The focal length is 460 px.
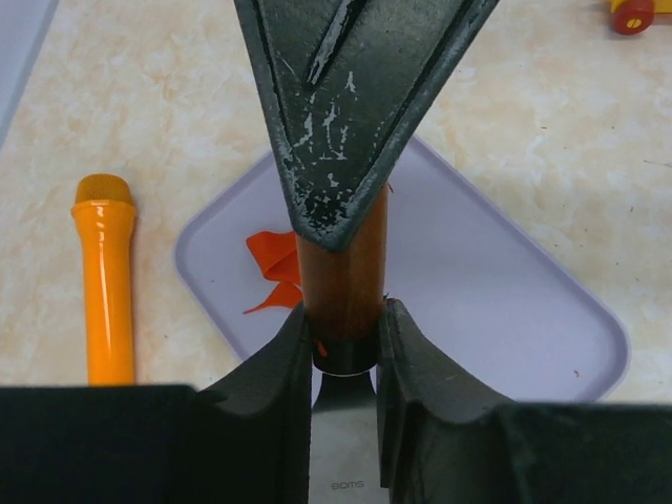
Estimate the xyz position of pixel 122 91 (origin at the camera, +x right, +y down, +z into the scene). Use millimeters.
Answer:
(-216, -162, 465)

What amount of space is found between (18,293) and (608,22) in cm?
57.3

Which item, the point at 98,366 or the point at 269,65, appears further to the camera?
the point at 98,366

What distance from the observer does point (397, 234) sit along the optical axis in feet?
1.171

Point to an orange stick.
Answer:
[105,284]

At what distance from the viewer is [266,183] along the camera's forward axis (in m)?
0.399

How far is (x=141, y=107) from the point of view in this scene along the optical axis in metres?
0.454

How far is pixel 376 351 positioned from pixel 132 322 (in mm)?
319

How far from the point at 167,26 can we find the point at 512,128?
1.197ft

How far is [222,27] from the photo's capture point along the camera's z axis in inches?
18.08

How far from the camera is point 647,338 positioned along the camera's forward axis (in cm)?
30.0

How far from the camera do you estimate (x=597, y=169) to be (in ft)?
1.109

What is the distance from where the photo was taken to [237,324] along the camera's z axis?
367 millimetres

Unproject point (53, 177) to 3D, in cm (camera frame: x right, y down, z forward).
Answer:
(-27.8, -7.3, 45.3)

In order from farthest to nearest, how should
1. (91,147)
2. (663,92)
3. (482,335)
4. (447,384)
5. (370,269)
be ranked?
1. (91,147)
2. (663,92)
3. (482,335)
4. (370,269)
5. (447,384)

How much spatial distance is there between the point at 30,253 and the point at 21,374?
111mm

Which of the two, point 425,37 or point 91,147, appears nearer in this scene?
point 425,37

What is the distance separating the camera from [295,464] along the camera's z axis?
0.295 ft
